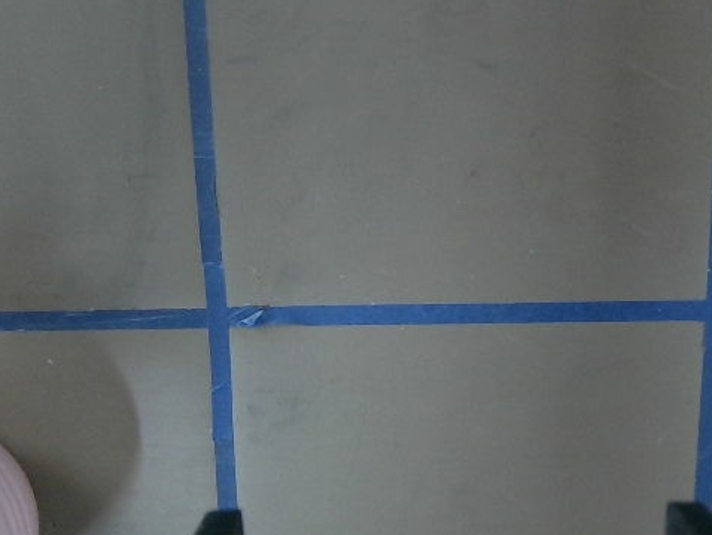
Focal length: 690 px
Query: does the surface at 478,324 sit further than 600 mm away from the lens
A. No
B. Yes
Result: A
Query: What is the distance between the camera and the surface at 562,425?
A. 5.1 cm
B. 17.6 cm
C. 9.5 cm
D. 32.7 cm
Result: D
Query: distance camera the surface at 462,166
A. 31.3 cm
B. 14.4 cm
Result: A
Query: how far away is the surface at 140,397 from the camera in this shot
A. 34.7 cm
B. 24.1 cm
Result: A
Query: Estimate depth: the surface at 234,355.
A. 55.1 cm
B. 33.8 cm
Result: B
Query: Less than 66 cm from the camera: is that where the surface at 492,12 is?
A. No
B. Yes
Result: B
